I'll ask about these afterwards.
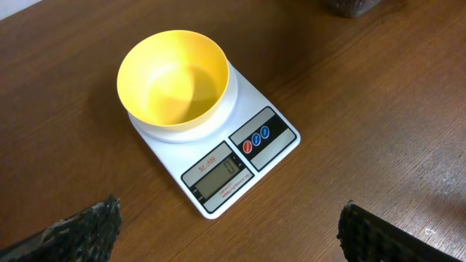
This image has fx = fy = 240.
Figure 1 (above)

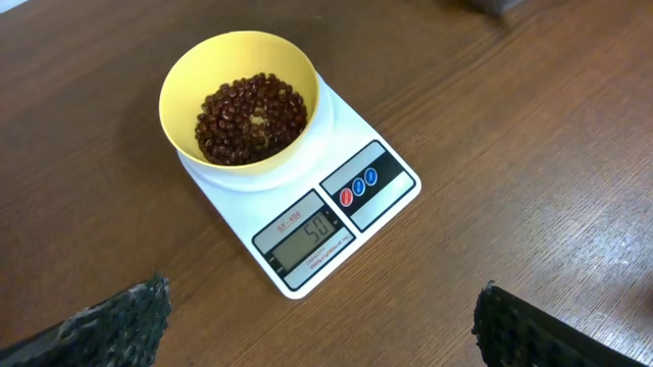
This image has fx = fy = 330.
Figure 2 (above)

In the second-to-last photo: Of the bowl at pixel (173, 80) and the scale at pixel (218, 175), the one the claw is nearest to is the scale.
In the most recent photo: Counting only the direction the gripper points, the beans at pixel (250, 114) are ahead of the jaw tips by 21cm.
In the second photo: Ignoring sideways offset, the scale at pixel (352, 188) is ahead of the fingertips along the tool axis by 19cm.
